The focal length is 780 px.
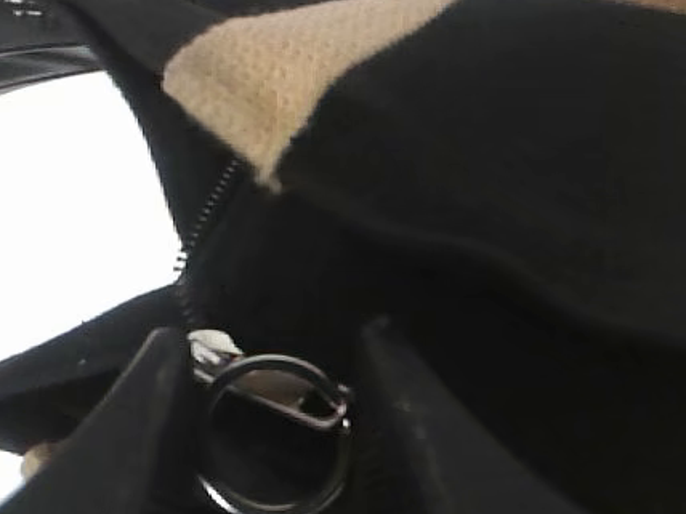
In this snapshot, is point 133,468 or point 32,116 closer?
point 133,468

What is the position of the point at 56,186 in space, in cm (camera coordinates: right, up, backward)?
(-13.3, 3.3, -35.6)

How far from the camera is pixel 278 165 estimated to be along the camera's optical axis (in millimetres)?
120

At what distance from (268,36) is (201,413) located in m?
0.060

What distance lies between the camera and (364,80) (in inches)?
4.90

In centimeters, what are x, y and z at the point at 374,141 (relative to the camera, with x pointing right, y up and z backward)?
(0.5, 1.8, -12.2)

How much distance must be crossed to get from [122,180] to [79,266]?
0.157 feet

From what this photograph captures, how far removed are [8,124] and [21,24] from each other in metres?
0.228

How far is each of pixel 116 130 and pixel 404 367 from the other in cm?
26.9

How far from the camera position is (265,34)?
125 millimetres

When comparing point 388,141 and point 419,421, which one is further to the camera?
point 388,141

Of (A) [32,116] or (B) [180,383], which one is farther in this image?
(A) [32,116]

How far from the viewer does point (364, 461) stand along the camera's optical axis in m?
0.110

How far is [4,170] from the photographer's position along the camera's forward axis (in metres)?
0.366

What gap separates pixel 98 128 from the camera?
0.344m

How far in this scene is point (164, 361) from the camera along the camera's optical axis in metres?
0.104

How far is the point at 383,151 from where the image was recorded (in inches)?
4.83
